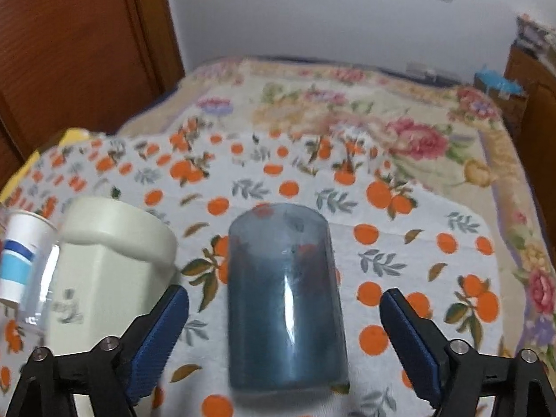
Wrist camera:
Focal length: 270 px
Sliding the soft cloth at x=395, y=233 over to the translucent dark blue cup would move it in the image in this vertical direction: down.
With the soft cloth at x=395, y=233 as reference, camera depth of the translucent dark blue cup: closer.
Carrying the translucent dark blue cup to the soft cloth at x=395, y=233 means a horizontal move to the right in the frame.
